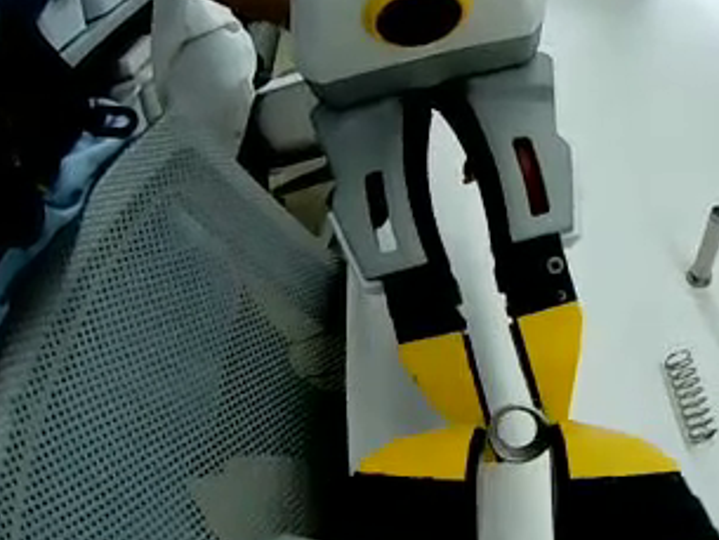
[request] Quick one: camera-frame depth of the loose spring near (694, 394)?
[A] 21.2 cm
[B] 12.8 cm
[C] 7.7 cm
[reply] A
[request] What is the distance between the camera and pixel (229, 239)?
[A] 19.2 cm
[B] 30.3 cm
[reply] B
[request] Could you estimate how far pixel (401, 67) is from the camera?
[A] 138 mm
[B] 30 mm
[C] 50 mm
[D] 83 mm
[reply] A
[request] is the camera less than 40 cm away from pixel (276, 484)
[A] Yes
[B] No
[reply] A
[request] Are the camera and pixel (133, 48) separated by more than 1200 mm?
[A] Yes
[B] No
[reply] A
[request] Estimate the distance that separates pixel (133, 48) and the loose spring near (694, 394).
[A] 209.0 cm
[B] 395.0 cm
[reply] A
